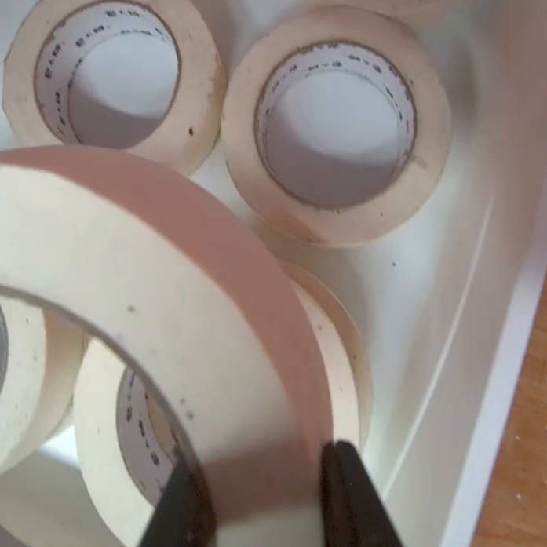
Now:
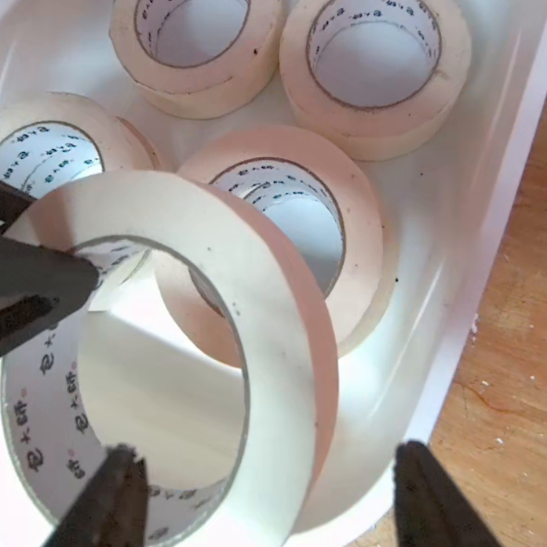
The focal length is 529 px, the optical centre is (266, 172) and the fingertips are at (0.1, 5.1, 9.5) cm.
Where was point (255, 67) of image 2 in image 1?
[192, 151]
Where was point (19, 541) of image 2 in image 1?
out of view
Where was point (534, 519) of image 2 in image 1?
out of view
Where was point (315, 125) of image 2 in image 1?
[268, 228]
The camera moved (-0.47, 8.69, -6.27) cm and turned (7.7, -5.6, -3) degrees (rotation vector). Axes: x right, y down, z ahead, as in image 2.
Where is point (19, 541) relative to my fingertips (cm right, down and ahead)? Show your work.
Same point in image 1: out of view, so can't triangulate
Depth ~ 15.6 cm
Right of the camera ~ -7.3 cm
Down from the camera ~ 10.2 cm
From the fingertips = (right, down, depth) - fingertips = (-7.3, 10.2, 15.6) - (0.1, 5.1, 9.5) = (-7.4, 5.1, 6.1) cm
Between the fingers? no
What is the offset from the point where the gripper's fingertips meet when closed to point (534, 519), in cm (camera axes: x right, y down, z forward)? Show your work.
Same point in image 1: out of view, so can't triangulate
Depth ~ 27.4 cm
Right of the camera ~ 13.9 cm
Down from the camera ~ 16.8 cm
From the fingertips = (right, down, depth) - fingertips = (13.9, 16.8, 27.4) - (0.1, 5.1, 9.5) = (13.8, 11.7, 17.9) cm
Between the fingers? no
